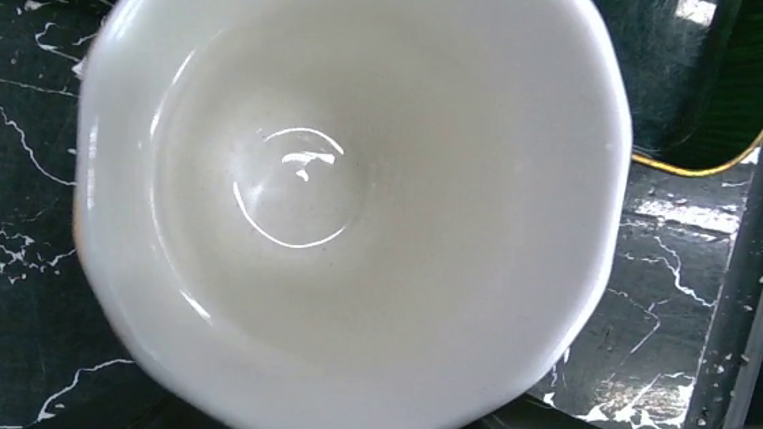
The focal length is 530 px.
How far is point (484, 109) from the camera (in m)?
0.088
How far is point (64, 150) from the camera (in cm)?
17.2
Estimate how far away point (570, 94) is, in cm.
8.1
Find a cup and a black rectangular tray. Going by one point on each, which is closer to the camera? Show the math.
Cup: pixel (356, 145), depth ≈ 10.5 cm
Black rectangular tray: pixel (683, 8), depth ≈ 19.5 cm
Comparison: 10.5 < 19.5
Answer: cup
